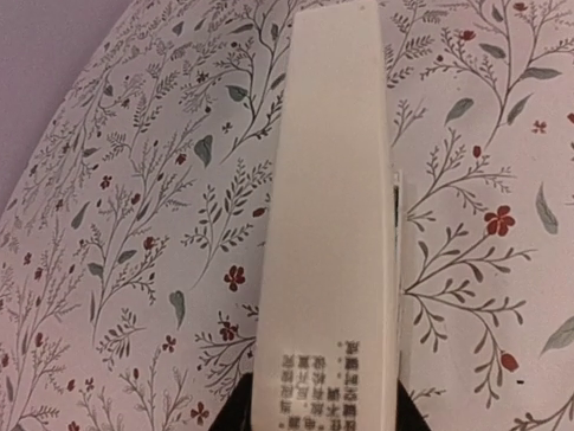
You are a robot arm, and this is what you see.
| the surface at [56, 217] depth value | 0.399 metres |
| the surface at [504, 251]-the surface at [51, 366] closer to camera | the surface at [504, 251] |
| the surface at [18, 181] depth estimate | 0.489 metres |
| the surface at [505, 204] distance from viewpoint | 0.205 metres |
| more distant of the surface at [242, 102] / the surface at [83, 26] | the surface at [83, 26] |
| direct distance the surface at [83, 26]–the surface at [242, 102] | 0.416 metres |
